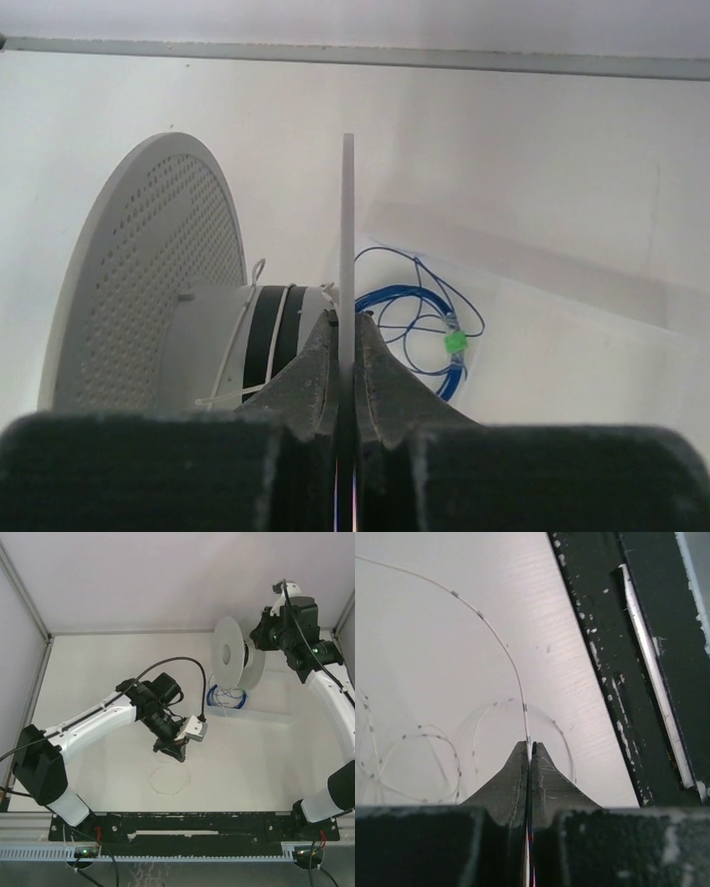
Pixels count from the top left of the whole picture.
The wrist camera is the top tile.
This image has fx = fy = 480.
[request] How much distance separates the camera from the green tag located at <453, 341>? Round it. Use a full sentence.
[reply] Along the camera's viewing axis, the green tag located at <453, 341> is 42 centimeters out.
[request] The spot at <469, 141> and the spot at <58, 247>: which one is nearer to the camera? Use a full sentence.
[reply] In the depth comparison of the spot at <469, 141> and the spot at <58, 247>, the closer one is the spot at <469, 141>.
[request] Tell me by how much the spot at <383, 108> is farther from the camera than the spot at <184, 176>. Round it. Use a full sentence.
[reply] The depth gap between the spot at <184, 176> and the farther spot at <383, 108> is 35 centimeters.
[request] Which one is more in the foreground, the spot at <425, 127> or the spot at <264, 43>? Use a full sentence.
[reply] Out of the spot at <425, 127> and the spot at <264, 43>, closest to the camera is the spot at <425, 127>.
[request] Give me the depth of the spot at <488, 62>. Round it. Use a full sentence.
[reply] From the lens, the spot at <488, 62> is about 51 centimeters away.
